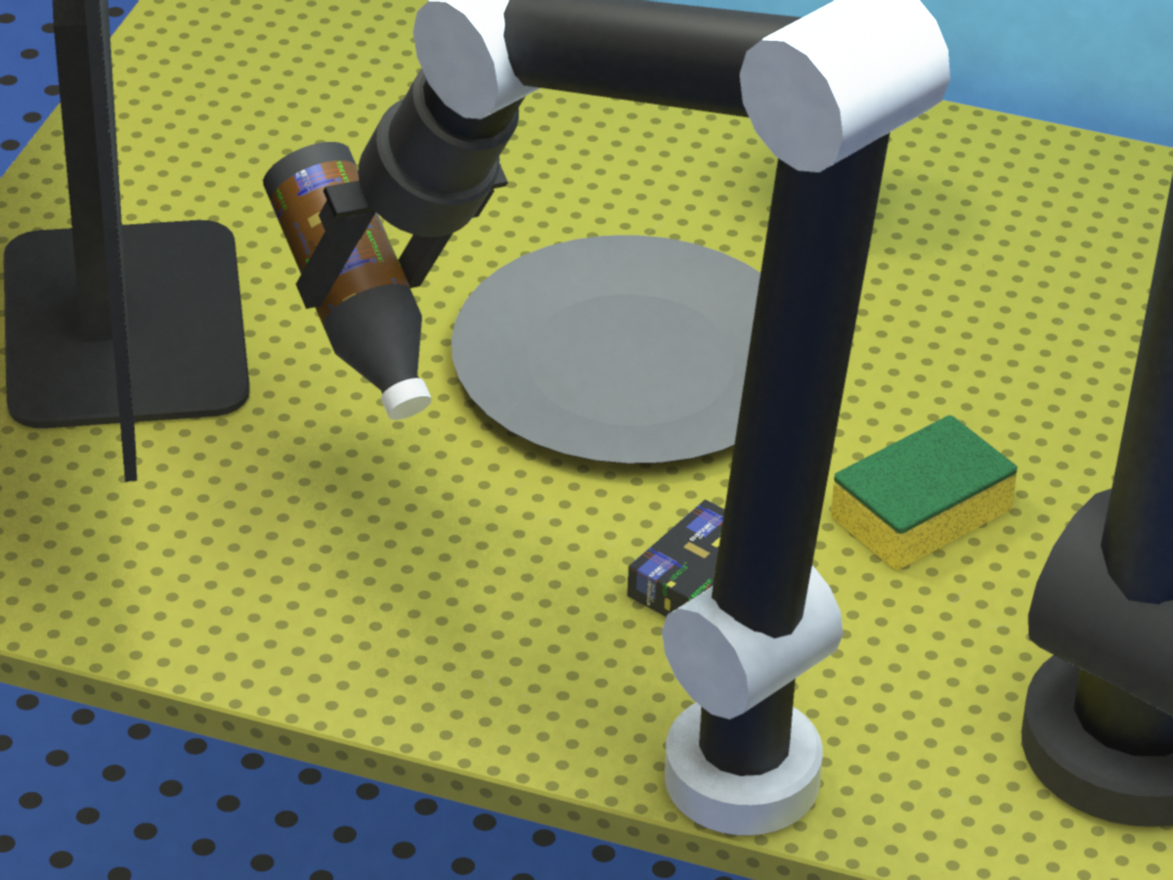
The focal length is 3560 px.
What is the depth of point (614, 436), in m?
2.475
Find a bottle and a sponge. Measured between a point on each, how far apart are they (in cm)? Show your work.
Bottle: at (366, 286), depth ≈ 229.0 cm
Sponge: at (923, 492), depth ≈ 239.3 cm
Gap in the image plane ≈ 39.2 cm
Depth gap = 239.3 - 229.0 = 10.3 cm
Total distance = √(gap in the image plane² + depth gap²) = √(39.2² + 10.3²) = 40.5 cm
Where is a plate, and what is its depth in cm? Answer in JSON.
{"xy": [612, 347], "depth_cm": 255.9}
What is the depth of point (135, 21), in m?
2.867
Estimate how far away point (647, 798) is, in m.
2.228
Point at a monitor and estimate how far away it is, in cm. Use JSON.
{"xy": [160, 278], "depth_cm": 259.9}
